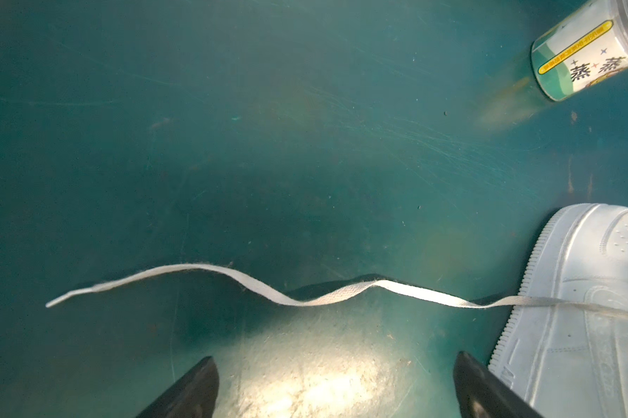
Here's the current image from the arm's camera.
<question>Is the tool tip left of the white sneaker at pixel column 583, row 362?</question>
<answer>yes</answer>
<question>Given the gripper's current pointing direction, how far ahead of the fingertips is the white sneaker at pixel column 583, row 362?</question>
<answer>The white sneaker at pixel column 583, row 362: 44 mm.</answer>
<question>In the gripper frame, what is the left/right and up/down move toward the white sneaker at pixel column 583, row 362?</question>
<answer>Go 175 mm to the right and 62 mm down.</answer>
